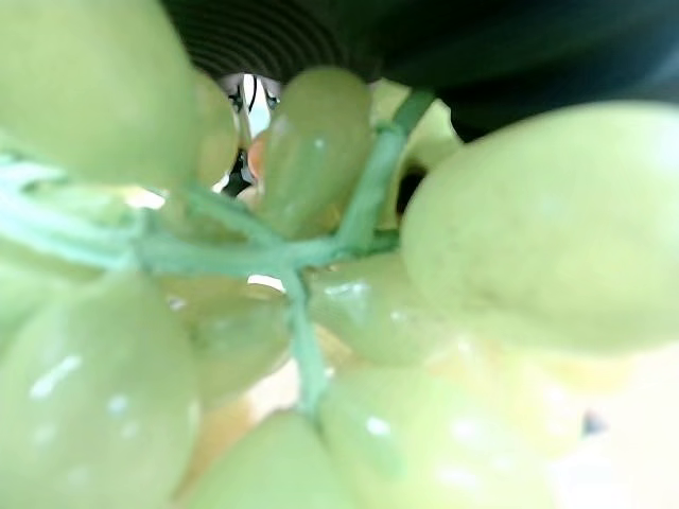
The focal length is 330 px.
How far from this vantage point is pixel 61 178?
0.077m

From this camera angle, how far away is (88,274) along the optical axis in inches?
2.81

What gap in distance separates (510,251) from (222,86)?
0.295 feet

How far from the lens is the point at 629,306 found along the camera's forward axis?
5.3cm

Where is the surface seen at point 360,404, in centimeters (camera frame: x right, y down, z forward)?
(0.3, 2.7, 6.8)

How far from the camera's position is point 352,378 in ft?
0.241

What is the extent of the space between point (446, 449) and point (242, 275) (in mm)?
57

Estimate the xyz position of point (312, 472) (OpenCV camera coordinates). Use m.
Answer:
(-0.006, 0.037, 0.062)

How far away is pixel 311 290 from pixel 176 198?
4.0 centimetres

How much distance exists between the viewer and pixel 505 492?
0.062 metres

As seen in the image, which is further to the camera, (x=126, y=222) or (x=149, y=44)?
(x=126, y=222)

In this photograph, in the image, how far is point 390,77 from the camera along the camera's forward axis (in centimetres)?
6.2

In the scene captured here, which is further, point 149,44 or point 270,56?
point 270,56

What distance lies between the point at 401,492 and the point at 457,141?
72 mm

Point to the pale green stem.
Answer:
(302,319)

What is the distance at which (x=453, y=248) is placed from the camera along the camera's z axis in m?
0.065

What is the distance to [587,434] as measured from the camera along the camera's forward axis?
0.276ft
